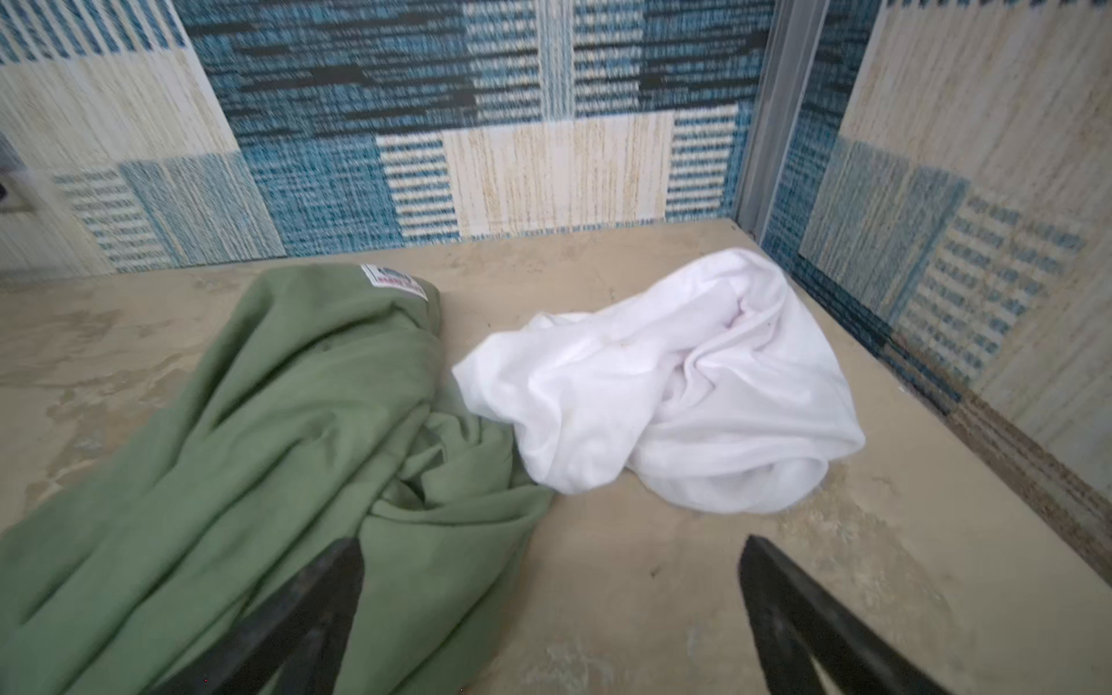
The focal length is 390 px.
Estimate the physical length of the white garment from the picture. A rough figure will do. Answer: 0.17 m
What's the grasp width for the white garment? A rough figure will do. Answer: 0.11 m
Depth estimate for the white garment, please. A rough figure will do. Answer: 0.19 m
